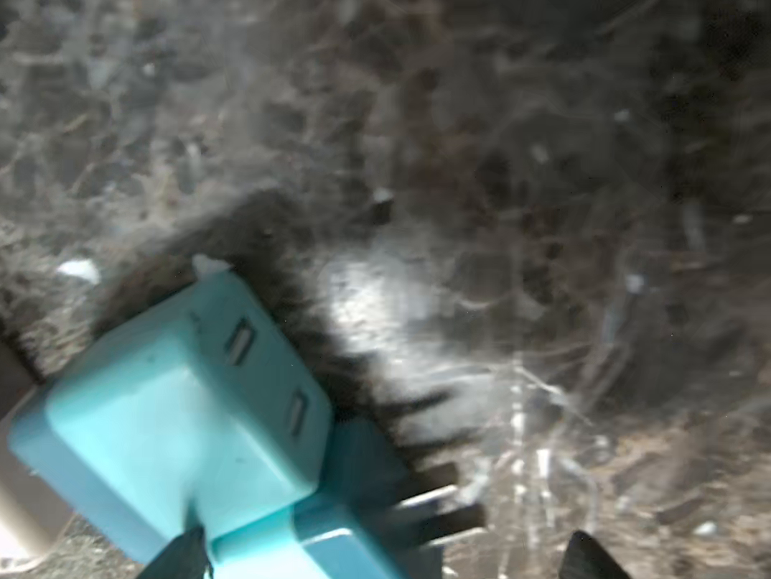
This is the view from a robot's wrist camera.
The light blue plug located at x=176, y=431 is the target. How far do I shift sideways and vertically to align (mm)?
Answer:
35 mm to the left and 29 mm up.
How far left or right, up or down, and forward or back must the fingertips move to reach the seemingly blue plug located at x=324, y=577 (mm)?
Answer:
11 mm to the left, 4 mm down and 3 mm back.
